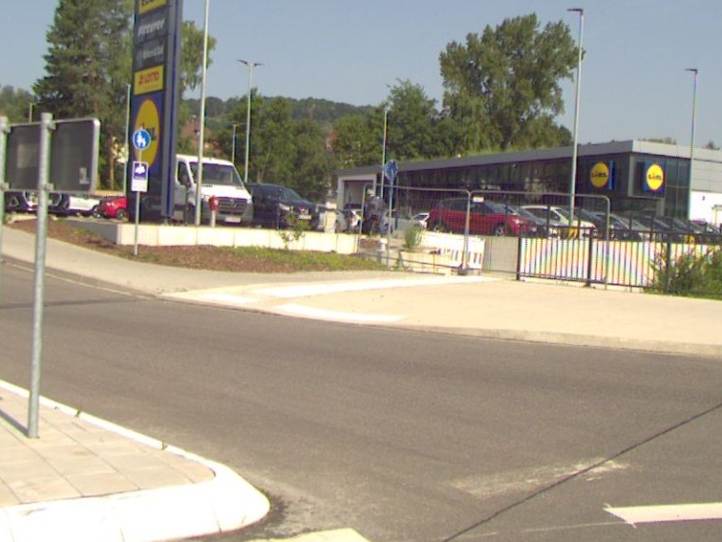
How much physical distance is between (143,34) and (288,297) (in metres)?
12.0

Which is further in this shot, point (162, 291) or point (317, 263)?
point (317, 263)

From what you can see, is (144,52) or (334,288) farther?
(144,52)

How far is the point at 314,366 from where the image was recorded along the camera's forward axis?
31.2ft

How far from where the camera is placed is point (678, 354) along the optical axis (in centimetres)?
1191

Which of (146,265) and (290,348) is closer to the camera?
(290,348)

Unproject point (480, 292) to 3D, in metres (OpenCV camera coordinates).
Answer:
(2.17, 0.36, 17.73)

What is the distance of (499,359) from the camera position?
1079 centimetres

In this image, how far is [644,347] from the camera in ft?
41.0

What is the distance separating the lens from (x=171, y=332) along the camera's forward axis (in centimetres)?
1122

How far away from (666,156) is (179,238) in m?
52.4

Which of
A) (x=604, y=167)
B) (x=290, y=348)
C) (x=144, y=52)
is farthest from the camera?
(x=604, y=167)

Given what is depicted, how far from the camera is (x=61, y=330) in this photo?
10.8 meters

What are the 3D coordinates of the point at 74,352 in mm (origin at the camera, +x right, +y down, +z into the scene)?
(-2881, 786, 9362)

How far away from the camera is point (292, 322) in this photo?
12827 millimetres

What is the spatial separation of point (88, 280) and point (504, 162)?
64.1 m

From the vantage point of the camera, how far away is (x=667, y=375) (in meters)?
10.3

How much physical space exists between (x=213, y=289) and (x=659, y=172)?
57571 mm

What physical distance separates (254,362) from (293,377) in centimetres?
77

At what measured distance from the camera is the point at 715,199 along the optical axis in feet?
238

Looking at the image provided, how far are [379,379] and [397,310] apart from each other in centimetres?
558

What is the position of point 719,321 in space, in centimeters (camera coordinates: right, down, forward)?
(541, 72, 1488)

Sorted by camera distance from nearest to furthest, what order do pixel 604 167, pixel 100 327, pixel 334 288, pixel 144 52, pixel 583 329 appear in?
pixel 100 327 < pixel 583 329 < pixel 334 288 < pixel 144 52 < pixel 604 167
